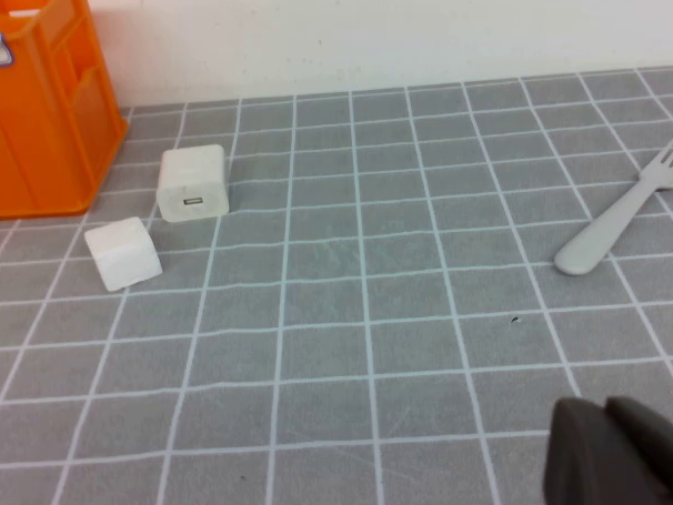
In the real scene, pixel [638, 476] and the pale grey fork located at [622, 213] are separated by 39.4 cm, point to point.
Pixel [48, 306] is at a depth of 41.9 cm.
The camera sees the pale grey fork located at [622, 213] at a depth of 44.9 cm.
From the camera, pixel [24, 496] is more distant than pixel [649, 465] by 22.0 cm.
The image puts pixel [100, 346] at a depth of 38.6 cm.
